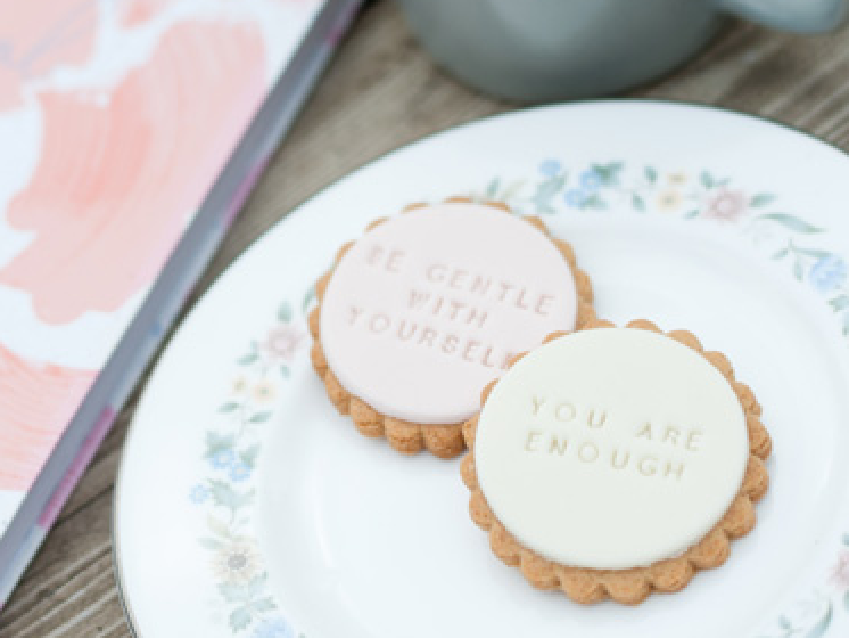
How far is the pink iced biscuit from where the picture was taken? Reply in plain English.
In camera coordinates, the pink iced biscuit has a depth of 43.4 cm.
